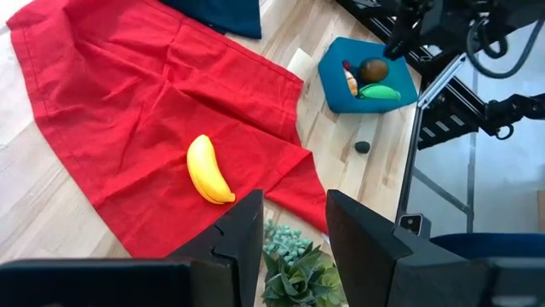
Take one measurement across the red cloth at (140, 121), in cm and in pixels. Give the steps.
Physical size ≈ 35.7 cm
Edges: (45, 136), (296, 98)
Size in pixels = sqrt((296 - 45)^2 + (136 - 98)^2) = 254 px
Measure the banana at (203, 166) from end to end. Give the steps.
Physical size ≈ 8.8 cm
Edges: (192, 141), (220, 203)
Size in pixels = sqrt((220 - 192)^2 + (203 - 141)^2) = 68 px
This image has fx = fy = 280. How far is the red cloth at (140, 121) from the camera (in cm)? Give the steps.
Depth = focal length * physical size / size in pixels = 280 * 35.7 / 254 = 39.4 cm
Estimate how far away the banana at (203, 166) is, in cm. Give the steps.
Depth = focal length * physical size / size in pixels = 280 * 8.8 / 68 = 36.2 cm
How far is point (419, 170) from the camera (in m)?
2.00
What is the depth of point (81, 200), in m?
0.31
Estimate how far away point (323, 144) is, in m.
0.49
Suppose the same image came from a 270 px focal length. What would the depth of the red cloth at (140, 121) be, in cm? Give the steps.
Depth = focal length * physical size / size in pixels = 270 * 35.7 / 254 = 37.9 cm
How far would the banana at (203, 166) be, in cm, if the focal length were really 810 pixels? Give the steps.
Depth = focal length * physical size / size in pixels = 810 * 8.8 / 68 = 104.8 cm
